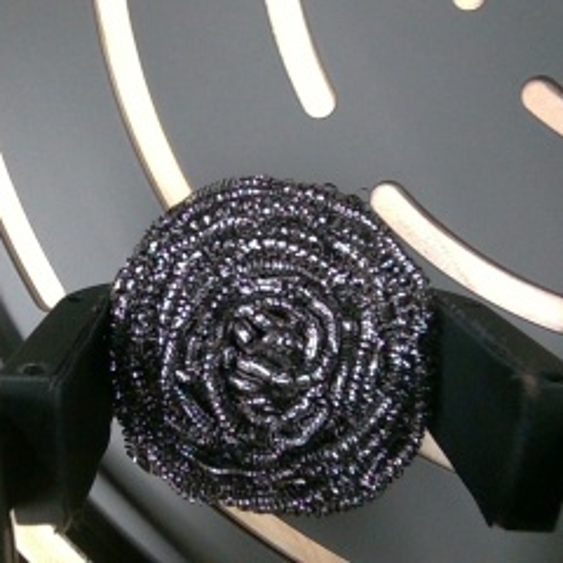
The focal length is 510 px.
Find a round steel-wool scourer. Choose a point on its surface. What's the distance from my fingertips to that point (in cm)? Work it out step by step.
Where the fingertips would meet: pixel (255, 310), depth ~ 11.2 cm
Round steel-wool scourer: pixel (273, 310), depth ~ 7.0 cm
Ahead = object depth - fingertip depth = 7.0 - 11.2 = -4.2 cm
Right of the fingertips ~ -0.1 cm
Down from the fingertips ~ -0.2 cm
Straight-line distance = sqrt(ahead**2 + right**2 + down**2) = sqrt((-4.2)**2 + (-0.1)**2 + (-0.2)**2) = 4.2 cm
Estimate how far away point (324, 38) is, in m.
0.120
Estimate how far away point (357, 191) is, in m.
0.123
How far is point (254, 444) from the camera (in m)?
0.071
